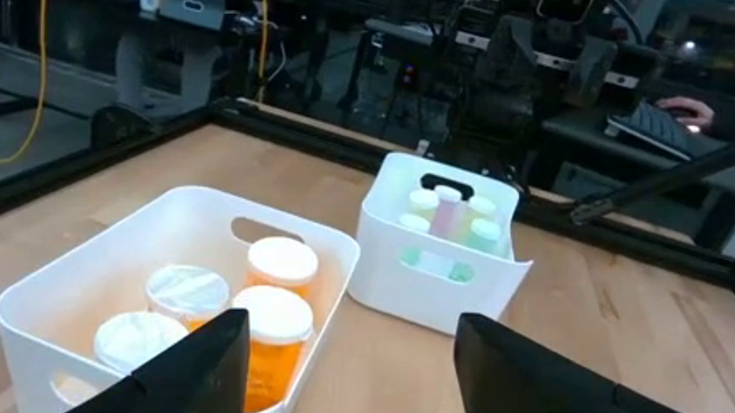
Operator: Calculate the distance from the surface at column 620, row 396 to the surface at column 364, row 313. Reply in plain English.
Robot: About 392 mm.
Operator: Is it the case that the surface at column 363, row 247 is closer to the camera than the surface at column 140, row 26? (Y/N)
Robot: Y
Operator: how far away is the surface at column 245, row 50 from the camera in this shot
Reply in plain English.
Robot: I'd say 2366 mm.
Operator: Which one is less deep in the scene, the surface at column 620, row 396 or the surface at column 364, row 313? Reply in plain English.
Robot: Pretty sure it's the surface at column 620, row 396.
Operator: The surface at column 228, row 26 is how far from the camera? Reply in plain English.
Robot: The camera is 2080 mm from the surface at column 228, row 26.
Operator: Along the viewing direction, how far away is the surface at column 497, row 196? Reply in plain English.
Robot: It's 589 mm away.
